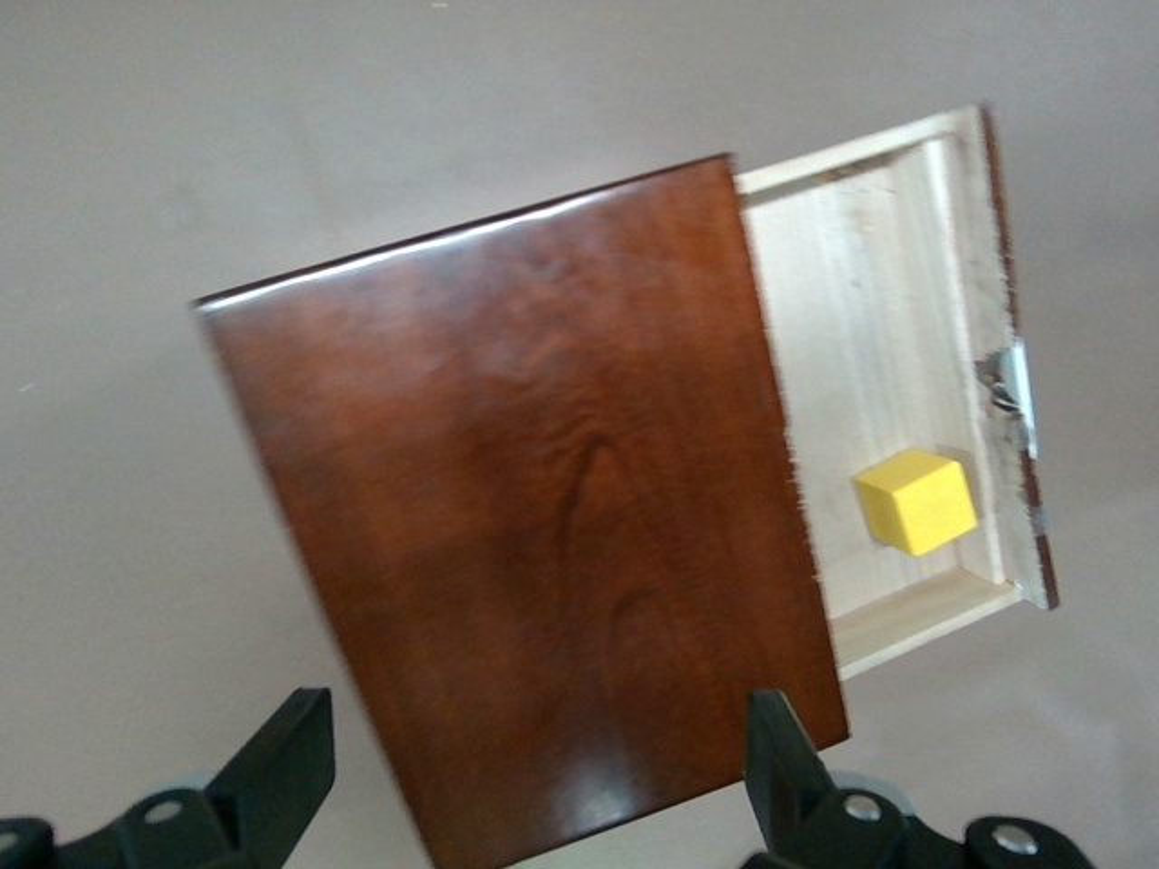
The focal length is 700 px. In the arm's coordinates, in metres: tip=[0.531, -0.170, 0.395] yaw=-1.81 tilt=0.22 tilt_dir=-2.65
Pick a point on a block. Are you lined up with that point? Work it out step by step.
Block: pixel (915, 496)
Spot straight below the gripper: (506, 473)
Error right in the picture ≈ 0.261 m
Error up in the picture ≈ -0.049 m
Picture right, in the arm's axes = (cos(yaw), sin(yaw)) = (cos(-1.81), sin(-1.81)) = (-0.237, -0.972)
Picture up, in the arm's axes = (-sin(yaw), cos(yaw)) = (0.972, -0.237)
Move = error right × picture right + error up × picture up = 0.261 × (-0.237, -0.972) + (-0.049) × (0.972, -0.237) = (-0.109, -0.242) m
Goal = tip + move = (0.531, -0.170) + (-0.109, -0.242) = (0.422, -0.412) m
Length of the move = √((-0.109)² + (-0.242)²) = 0.265 m
Lined up (within 0.02 m)? 0.265 ≥ 0.02, so no
